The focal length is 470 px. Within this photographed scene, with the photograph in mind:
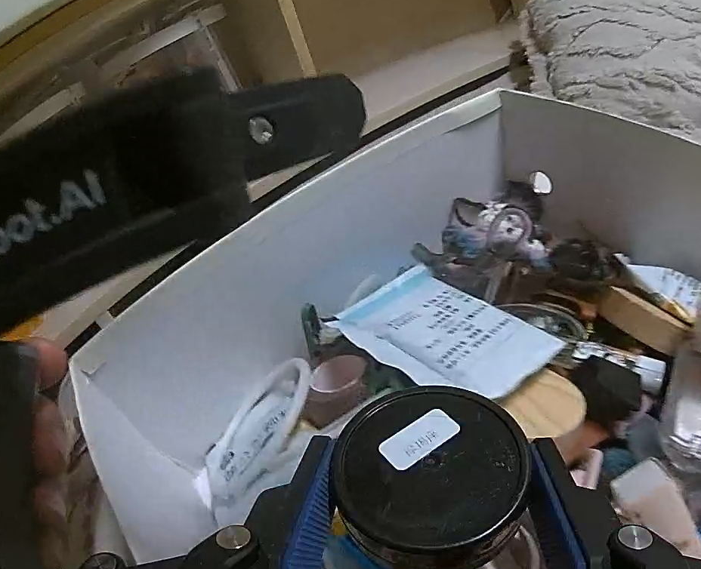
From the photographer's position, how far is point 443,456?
0.100 m

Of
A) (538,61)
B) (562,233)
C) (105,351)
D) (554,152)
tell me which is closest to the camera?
(105,351)

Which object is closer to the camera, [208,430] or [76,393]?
[76,393]

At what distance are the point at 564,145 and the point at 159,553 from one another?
0.303 m

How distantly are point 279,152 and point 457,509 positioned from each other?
8.0cm

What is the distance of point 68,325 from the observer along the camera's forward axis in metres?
0.436

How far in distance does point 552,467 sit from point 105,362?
0.618 feet

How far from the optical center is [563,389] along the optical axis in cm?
16.8

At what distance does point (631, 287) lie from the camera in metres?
0.216

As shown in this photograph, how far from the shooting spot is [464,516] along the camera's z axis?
0.284ft

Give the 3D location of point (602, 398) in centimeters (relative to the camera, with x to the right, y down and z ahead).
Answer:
(10.5, 4.7, 17.0)

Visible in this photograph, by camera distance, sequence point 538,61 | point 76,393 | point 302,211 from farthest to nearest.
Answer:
1. point 538,61
2. point 302,211
3. point 76,393

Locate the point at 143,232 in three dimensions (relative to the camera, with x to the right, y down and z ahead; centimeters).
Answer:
(-2.2, -0.6, 4.6)

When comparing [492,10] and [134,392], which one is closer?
[134,392]

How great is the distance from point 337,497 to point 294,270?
0.521ft

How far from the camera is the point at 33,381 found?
97 mm

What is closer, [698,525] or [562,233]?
[698,525]

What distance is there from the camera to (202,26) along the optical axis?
450mm

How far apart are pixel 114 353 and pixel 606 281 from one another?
0.243m

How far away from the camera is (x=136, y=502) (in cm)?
14.1

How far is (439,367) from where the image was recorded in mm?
177

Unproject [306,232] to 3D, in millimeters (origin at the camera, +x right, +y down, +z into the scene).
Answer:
(-23, -27, 240)
